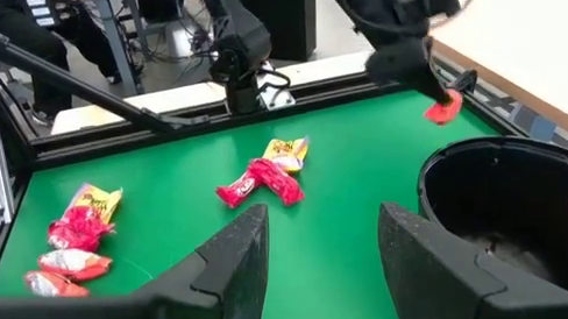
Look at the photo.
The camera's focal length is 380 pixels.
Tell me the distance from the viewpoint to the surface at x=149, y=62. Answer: 268.1 centimeters
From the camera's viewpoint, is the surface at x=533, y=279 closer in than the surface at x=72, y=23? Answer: yes
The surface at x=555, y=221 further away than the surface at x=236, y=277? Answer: yes
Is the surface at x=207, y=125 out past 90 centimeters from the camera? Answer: no
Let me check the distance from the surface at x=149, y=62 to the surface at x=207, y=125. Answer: 229.4 centimeters
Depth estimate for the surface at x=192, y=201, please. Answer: 51.5 centimeters
